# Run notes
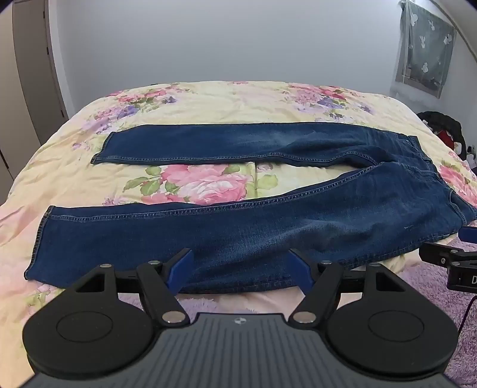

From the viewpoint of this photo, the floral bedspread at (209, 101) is 78 cm away.
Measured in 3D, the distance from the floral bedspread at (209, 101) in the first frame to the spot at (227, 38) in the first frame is 139 cm.
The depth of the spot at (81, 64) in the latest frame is 176 cm.
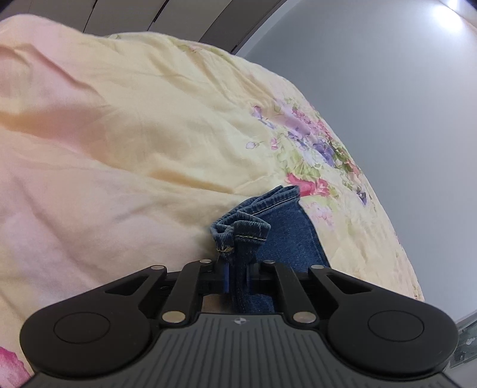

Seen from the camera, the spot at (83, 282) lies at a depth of 10 cm.
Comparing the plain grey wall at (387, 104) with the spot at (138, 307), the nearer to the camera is the spot at (138, 307).
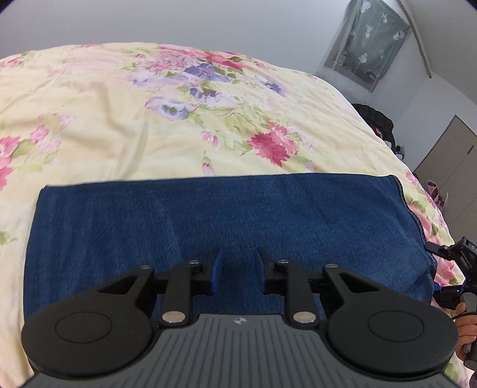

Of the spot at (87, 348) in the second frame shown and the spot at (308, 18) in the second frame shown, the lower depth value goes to the spot at (87, 348) in the second frame shown.
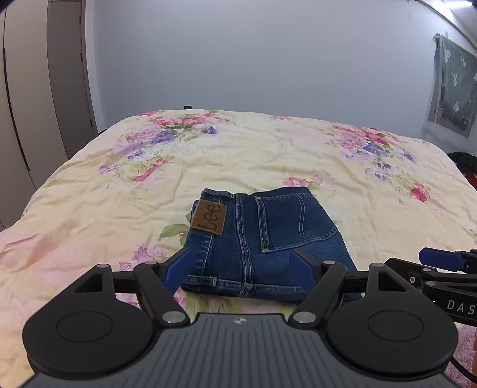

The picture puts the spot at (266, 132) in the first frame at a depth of 59 cm.
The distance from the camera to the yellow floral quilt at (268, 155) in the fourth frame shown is 65 cm.
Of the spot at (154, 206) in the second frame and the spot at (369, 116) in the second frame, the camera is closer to the spot at (154, 206) in the second frame.
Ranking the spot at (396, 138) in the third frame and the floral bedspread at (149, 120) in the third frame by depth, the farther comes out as the spot at (396, 138) in the third frame.
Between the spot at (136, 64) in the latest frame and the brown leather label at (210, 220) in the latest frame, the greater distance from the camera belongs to the spot at (136, 64) in the latest frame.
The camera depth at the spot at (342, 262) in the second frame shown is 31 cm.
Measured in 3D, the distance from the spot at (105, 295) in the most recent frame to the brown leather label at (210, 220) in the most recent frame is 30 cm.
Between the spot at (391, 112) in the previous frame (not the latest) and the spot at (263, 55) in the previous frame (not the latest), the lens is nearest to the spot at (263, 55) in the previous frame (not the latest).
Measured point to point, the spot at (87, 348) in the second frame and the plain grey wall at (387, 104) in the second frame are 214 cm apart.
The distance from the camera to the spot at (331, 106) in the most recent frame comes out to 182 cm.
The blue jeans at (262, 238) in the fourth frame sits 36 cm from the camera.
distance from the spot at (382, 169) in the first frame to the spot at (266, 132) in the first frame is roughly 32 cm
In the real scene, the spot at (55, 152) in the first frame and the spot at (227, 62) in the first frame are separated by 176 cm, point to point.
